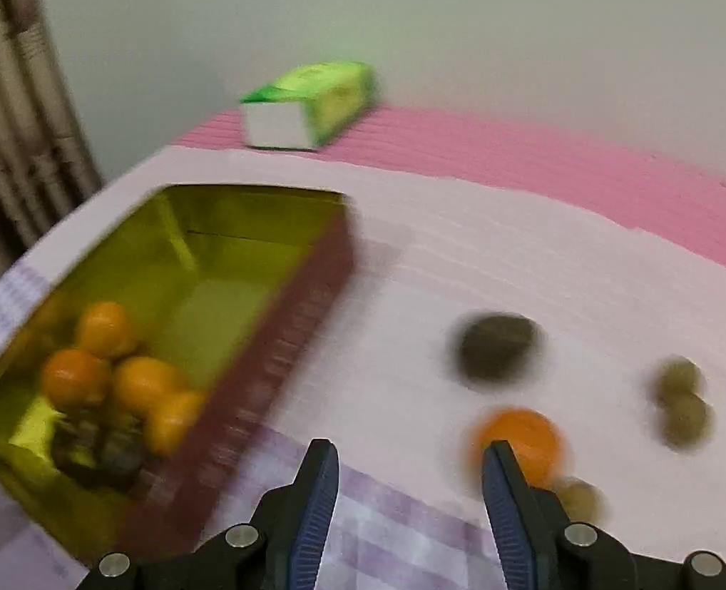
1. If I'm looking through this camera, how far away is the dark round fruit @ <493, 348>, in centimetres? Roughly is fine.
19 centimeters
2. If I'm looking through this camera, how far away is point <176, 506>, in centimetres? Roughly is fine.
15 centimeters
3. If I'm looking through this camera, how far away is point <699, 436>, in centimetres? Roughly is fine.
15 centimeters
